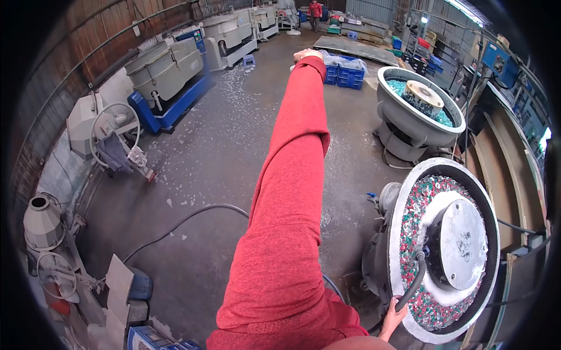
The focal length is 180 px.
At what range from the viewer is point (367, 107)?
92.28 inches

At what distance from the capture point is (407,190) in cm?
64.1

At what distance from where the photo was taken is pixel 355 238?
55.50 inches

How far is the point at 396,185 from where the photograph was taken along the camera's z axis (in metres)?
0.95

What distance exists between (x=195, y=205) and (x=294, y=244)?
1771mm

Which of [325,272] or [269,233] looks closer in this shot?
[269,233]

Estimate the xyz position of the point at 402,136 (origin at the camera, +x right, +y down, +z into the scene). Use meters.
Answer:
(1.203, -0.425, 1.507)

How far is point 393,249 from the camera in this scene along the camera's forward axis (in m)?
0.53

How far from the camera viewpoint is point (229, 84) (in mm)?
2919

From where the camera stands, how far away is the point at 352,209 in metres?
1.53

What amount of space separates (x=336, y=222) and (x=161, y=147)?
8.209 feet

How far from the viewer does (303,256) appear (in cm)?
13.1

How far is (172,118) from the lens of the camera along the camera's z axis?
232.4 cm

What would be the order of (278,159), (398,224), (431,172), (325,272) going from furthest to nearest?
(325,272)
(431,172)
(398,224)
(278,159)

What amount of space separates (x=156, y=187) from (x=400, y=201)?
2.29 m

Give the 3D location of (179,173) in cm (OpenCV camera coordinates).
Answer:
(-123.4, -5.8, 186.2)

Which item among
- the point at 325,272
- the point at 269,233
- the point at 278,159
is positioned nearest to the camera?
the point at 269,233

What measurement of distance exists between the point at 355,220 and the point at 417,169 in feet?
2.94

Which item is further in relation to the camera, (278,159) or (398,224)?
(398,224)

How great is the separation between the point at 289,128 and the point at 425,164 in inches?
33.93

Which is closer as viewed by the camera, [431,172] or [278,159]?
[278,159]

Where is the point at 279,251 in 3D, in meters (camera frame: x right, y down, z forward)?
(-0.004, 0.056, 0.128)

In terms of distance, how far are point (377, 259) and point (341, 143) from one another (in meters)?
1.47
